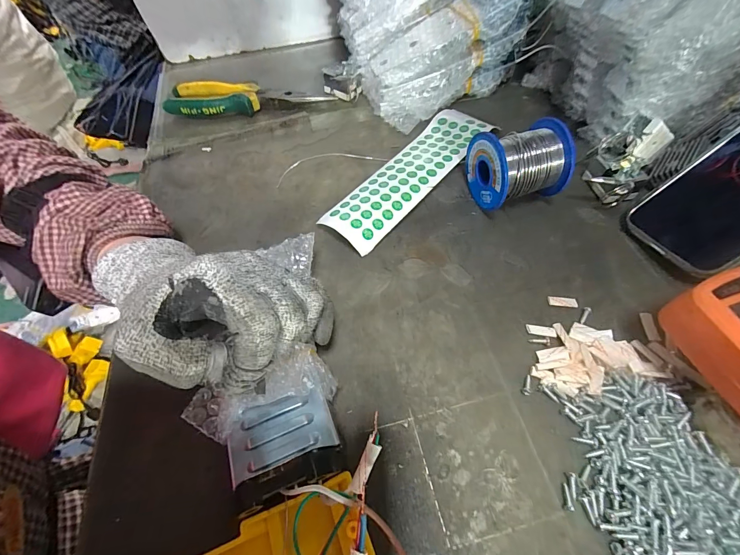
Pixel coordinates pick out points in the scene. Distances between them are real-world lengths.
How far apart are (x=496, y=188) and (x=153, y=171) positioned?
34.0 centimetres

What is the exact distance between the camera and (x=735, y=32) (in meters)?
0.239

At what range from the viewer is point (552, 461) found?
198 mm

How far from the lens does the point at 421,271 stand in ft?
0.876

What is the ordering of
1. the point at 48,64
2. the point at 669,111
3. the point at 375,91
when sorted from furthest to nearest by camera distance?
1. the point at 48,64
2. the point at 375,91
3. the point at 669,111

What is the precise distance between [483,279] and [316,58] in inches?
15.04

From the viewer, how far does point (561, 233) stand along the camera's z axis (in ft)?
0.928

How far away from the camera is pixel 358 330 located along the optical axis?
0.246 metres

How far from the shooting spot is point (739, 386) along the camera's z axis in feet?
0.549

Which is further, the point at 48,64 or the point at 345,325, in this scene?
the point at 48,64

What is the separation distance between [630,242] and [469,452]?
22.0 centimetres

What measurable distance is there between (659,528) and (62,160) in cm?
46.3

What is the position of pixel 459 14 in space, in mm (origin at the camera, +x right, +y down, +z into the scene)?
(91, -266, 333)

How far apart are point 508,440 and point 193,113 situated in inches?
17.67

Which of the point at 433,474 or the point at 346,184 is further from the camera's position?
the point at 346,184

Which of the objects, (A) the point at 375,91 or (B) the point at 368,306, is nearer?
(B) the point at 368,306

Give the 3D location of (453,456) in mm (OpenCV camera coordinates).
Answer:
(51, 109, 201)

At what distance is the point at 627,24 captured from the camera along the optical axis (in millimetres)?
242

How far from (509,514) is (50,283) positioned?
1.072 feet

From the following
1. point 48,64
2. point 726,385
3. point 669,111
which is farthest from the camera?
point 48,64

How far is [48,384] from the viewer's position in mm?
281

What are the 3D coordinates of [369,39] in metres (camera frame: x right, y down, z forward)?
(-0.001, -0.271, 0.374)

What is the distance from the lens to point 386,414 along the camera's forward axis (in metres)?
0.216
